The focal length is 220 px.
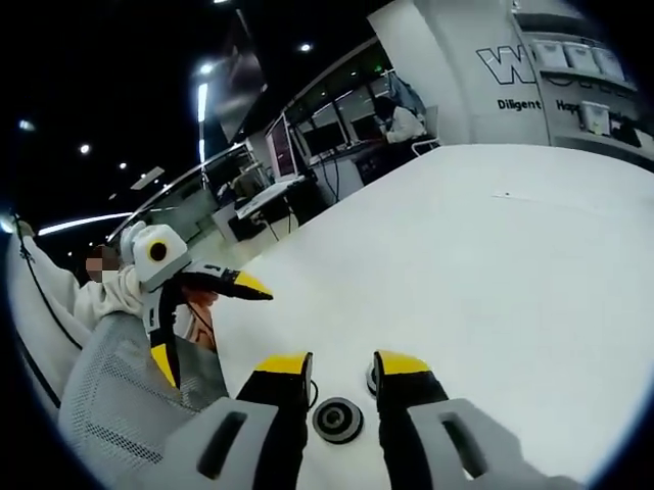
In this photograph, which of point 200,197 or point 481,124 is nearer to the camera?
point 481,124

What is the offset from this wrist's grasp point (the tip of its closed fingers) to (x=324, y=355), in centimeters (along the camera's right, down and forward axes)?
(-1.8, 5.6, 9.7)

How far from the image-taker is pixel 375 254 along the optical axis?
35.5 centimetres

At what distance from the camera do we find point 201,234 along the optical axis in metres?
4.00

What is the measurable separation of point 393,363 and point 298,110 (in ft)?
16.31

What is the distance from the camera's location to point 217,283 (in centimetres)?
22.5

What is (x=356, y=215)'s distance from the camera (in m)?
0.53

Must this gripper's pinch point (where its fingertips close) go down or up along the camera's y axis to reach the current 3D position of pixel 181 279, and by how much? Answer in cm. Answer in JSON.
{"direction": "up", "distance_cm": 2.6}

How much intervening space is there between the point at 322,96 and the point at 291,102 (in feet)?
2.49

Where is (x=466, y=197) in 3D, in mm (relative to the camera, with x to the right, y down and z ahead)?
(278, -115, 394)

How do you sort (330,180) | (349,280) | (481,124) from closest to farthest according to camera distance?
(349,280) < (481,124) < (330,180)

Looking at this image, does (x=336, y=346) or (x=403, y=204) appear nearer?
(x=336, y=346)

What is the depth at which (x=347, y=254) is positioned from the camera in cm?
39.0

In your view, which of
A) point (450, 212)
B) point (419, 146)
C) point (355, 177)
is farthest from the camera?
point (355, 177)

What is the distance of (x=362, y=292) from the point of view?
29.0cm

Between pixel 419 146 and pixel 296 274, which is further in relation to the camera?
pixel 419 146

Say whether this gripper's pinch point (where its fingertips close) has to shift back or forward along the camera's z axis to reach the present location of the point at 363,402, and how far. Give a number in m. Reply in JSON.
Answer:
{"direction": "forward", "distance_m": 0.033}

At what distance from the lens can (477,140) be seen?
0.93 meters

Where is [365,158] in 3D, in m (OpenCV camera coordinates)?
(0.293, -0.943, 2.055)

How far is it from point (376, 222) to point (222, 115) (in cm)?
90.0

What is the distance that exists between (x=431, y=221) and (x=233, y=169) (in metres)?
3.95

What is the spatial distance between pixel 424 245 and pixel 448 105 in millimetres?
2303

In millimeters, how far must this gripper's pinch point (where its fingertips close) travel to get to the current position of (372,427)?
89

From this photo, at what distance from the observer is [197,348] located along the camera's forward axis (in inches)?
10.75

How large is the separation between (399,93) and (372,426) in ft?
8.70

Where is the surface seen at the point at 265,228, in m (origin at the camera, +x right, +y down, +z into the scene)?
(-1.207, -0.390, 3.519)

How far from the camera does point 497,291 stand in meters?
0.19
